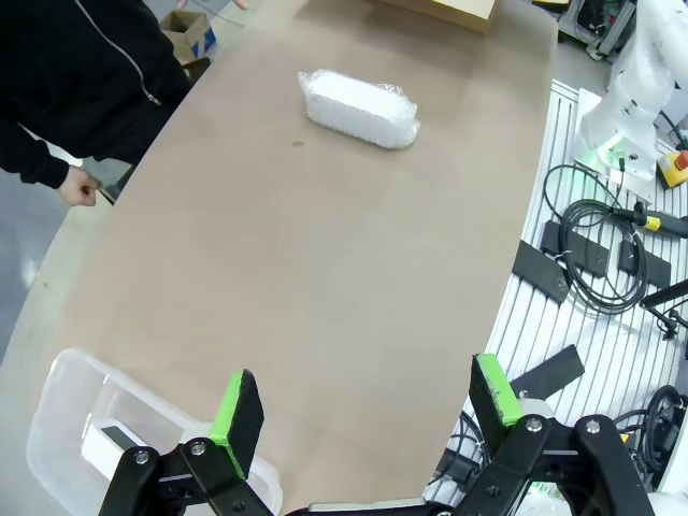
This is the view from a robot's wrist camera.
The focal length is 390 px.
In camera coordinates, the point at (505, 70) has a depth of 610 millimeters.
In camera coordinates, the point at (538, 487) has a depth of 469 millimeters.
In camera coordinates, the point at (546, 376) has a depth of 584 millimeters.
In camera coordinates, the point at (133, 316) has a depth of 502 millimeters.
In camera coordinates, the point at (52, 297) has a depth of 1465 millimeters.
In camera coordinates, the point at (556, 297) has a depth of 625 millimeters.
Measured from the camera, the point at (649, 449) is 489 millimeters away.
